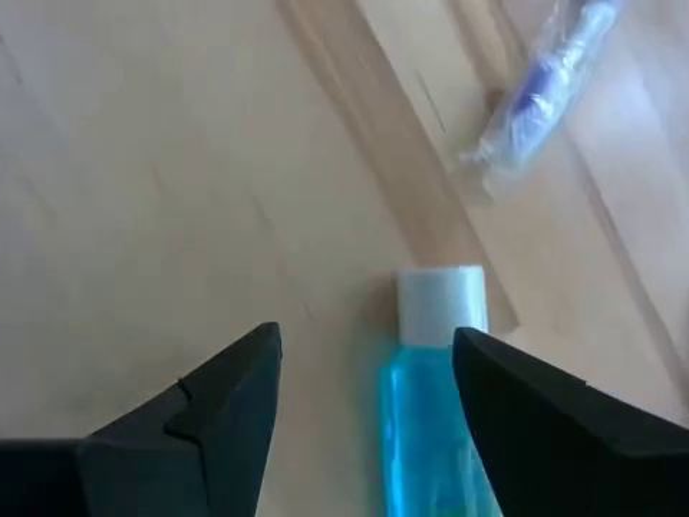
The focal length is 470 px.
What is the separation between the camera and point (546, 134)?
136 millimetres

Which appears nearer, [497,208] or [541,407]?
[541,407]

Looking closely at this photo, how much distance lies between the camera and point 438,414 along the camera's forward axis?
0.403ft

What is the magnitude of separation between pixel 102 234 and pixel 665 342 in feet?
0.598

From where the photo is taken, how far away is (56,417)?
10.4cm

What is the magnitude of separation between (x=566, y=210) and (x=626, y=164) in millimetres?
31

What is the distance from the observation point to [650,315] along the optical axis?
0.163 metres

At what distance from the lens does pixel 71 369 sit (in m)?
0.105

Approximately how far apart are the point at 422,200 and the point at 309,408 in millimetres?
67

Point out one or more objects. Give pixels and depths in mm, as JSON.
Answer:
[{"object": "white cap", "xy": [442, 293], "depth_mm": 127}, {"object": "small blue tube", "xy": [427, 410], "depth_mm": 123}]

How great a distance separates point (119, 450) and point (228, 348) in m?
0.051

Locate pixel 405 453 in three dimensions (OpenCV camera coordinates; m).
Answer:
(0.016, 0.052, 0.123)

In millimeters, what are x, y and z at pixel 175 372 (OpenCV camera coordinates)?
(-42, 28, 113)

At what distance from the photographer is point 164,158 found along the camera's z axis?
0.114 m

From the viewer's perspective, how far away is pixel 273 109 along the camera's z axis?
0.404 feet

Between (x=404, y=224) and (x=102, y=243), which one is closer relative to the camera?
(x=102, y=243)

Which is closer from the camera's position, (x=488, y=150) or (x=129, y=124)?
(x=129, y=124)

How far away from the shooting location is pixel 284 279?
123 mm
